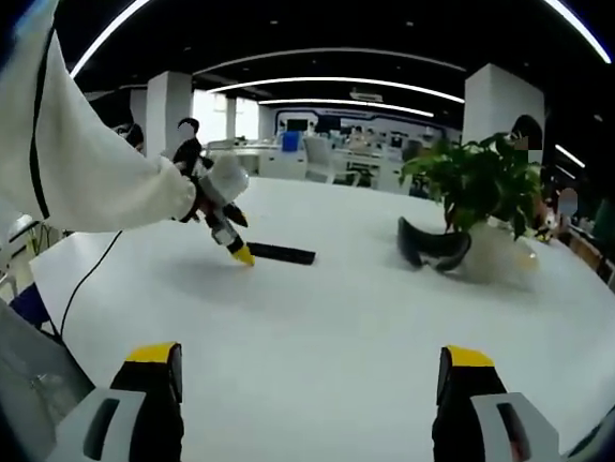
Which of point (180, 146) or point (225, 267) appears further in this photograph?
point (180, 146)

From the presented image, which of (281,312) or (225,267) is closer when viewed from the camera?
(281,312)

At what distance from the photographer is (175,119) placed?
3.194 m

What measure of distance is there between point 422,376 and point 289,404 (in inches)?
6.27

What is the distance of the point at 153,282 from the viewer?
1.114 ft

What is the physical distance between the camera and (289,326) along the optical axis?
0.940ft

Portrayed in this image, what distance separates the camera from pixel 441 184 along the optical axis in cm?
45.1

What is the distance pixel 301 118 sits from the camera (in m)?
5.188

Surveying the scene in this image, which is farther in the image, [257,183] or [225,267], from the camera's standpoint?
[257,183]

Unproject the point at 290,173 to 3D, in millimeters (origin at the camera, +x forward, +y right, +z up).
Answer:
(2674, -200, 700)

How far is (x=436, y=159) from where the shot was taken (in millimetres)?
466

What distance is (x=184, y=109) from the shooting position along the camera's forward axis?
3370mm

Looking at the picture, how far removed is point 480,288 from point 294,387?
1.346ft

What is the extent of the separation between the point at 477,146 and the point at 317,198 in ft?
1.943

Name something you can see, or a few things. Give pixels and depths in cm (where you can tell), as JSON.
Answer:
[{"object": "white sleeve", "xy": [81, 168]}, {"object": "leafy green plant", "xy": [483, 182], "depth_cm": 34.0}]

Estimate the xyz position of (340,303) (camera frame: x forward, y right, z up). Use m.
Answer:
(0.333, 0.050, -0.112)

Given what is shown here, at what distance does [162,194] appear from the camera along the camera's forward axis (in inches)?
10.50

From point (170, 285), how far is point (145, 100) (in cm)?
493.1
